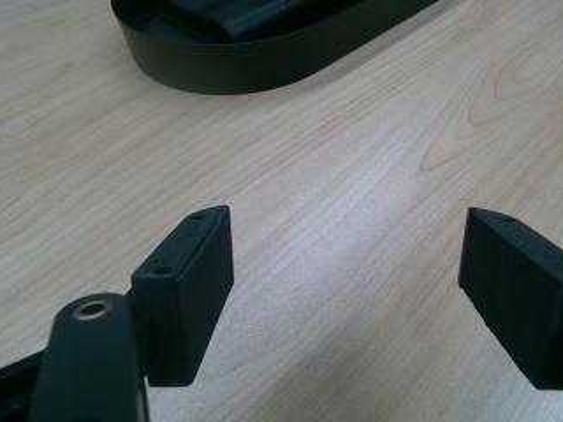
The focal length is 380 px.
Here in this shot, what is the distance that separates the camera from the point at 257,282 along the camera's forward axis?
150 mm

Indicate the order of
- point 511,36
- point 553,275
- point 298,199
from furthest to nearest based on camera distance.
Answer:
point 511,36
point 298,199
point 553,275

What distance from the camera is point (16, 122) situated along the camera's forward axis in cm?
22.4

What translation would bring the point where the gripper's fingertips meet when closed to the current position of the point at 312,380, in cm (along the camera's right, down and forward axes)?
(-0.8, 4.9, 1.4)

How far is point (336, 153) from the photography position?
189mm

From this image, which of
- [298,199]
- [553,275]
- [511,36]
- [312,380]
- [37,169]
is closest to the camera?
[553,275]

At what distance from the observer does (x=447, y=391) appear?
0.391 ft

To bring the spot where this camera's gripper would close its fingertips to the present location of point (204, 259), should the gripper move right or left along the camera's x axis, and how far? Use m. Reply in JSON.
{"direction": "left", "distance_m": 0.035}

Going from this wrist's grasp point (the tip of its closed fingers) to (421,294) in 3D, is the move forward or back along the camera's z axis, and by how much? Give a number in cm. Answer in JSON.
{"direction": "forward", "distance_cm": 2.8}

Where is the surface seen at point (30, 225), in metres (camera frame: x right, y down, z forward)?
(-0.110, 0.007, 0.177)

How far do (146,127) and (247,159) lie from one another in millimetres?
62

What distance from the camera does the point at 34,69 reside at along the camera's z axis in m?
0.257

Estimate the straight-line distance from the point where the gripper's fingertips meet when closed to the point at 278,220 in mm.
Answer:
59

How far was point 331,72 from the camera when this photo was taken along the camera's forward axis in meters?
0.232

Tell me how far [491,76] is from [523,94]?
2.2cm

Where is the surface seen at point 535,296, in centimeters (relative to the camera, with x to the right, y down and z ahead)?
(4.8, 1.6, 6.8)

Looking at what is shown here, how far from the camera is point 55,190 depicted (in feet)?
0.619

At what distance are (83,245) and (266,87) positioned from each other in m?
0.127

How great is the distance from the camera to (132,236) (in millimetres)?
168

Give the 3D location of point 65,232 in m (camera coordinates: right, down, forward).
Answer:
(-0.093, 0.010, 0.172)

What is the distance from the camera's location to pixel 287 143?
19.7 cm

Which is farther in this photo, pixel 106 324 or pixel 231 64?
pixel 231 64

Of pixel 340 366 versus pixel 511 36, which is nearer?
pixel 340 366

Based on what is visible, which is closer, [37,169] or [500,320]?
[500,320]

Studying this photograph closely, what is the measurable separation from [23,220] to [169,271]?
5.64 inches

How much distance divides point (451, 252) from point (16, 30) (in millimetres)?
331

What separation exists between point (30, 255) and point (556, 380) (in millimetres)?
185
